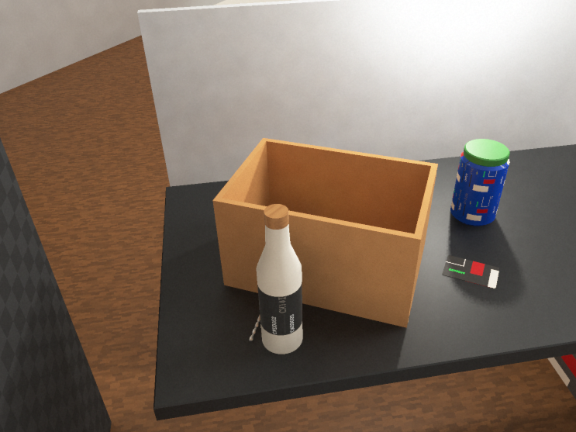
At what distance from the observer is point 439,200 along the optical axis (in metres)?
1.044

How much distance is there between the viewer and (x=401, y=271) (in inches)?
28.48

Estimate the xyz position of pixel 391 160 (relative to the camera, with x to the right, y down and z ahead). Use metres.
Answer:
(0.167, -0.089, 0.847)

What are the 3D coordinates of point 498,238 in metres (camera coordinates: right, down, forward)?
(0.381, 0.041, 0.944)

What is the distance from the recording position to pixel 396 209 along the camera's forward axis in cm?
89.8

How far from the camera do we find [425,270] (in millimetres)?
882

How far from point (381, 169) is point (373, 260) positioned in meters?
0.195

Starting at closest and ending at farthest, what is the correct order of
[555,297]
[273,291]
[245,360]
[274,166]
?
[273,291]
[245,360]
[555,297]
[274,166]

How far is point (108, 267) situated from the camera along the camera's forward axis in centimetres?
211.5

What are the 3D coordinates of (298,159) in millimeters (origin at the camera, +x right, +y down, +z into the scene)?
(19, -98, 905)

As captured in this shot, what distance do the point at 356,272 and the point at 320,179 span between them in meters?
0.221

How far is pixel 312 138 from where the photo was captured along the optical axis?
1274mm

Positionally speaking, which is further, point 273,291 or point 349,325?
point 349,325

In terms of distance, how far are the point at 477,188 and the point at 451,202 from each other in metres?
0.088

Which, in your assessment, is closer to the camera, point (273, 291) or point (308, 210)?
point (273, 291)

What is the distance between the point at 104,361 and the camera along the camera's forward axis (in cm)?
174.6

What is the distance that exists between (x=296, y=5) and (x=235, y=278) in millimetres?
595

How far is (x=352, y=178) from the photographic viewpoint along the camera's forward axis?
891 millimetres

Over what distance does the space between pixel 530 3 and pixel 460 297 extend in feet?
2.420

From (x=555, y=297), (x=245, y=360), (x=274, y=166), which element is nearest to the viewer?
(x=245, y=360)

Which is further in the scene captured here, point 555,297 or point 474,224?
point 474,224

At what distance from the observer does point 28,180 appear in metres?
2.661

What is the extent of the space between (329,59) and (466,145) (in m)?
0.395
